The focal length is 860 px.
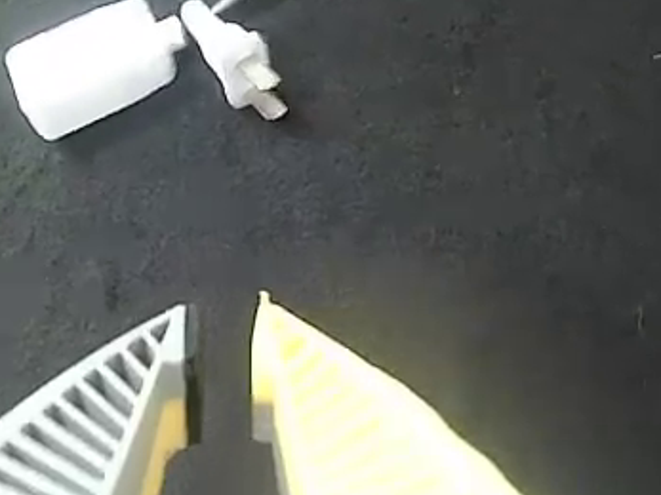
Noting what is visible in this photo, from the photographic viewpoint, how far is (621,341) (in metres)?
0.225

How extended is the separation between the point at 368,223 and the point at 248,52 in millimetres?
66

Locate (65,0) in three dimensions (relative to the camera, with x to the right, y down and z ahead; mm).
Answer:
(-105, -98, 331)

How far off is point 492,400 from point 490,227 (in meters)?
0.049

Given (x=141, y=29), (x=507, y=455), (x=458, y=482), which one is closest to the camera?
(x=458, y=482)

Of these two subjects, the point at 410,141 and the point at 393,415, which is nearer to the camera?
the point at 393,415

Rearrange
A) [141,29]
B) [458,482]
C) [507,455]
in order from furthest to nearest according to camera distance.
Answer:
[141,29] → [507,455] → [458,482]

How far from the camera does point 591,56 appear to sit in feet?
0.863

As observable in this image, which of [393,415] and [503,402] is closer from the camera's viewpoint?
[393,415]

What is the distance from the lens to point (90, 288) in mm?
270

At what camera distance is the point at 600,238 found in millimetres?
237

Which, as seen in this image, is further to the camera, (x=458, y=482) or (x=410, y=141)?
(x=410, y=141)

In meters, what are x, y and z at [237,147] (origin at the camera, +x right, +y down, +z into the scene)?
(-0.031, -0.033, 0.279)

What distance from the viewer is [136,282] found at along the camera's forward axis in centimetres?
26.6

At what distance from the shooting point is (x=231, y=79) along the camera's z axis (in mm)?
270

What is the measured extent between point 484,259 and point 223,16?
0.444ft

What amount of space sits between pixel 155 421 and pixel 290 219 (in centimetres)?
15.5

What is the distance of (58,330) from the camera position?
0.872 feet

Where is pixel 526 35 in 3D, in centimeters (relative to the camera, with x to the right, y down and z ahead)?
(6.1, -6.6, 27.2)

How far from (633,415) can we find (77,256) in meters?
0.170

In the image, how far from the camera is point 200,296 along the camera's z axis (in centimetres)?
25.9

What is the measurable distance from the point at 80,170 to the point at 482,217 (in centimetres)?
13.8

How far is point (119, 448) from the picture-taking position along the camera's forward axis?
101 mm
